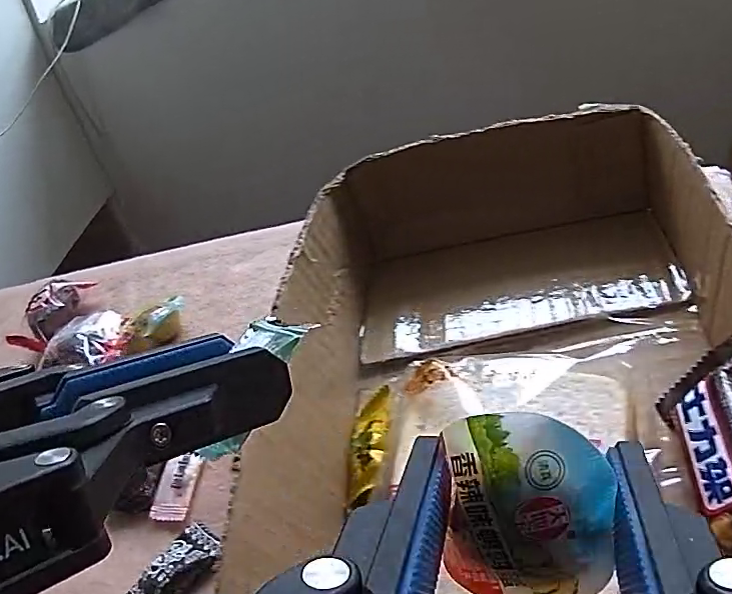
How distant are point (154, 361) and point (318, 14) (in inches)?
26.76

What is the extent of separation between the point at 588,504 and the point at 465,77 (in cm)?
73.2

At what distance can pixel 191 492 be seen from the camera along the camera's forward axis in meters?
0.27

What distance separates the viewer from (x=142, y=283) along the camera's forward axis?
43.6 centimetres

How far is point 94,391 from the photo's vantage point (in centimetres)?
14.7

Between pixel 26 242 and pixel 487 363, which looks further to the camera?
pixel 26 242

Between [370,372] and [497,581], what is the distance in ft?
0.59

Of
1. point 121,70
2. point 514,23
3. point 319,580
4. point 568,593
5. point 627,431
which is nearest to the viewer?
point 319,580

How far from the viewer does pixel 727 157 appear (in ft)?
2.44

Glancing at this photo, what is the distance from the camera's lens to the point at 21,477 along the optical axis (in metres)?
0.09

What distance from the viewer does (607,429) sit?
0.559 ft

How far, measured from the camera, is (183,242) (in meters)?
1.04

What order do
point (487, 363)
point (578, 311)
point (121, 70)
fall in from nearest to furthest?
1. point (487, 363)
2. point (578, 311)
3. point (121, 70)

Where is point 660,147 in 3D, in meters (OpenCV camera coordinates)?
(0.134, -0.071, 0.257)

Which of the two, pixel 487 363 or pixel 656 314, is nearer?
pixel 487 363

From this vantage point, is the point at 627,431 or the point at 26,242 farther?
the point at 26,242

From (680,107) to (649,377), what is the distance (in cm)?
63.8

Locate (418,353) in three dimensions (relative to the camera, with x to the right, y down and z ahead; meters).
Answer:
(0.023, 0.026, 0.280)

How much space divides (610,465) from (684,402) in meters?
0.11

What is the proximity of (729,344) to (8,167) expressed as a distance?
90.8 centimetres

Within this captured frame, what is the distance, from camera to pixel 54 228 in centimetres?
86.8

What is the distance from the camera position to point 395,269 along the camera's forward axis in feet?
1.10

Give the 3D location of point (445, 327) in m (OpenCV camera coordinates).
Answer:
(0.037, 0.014, 0.288)
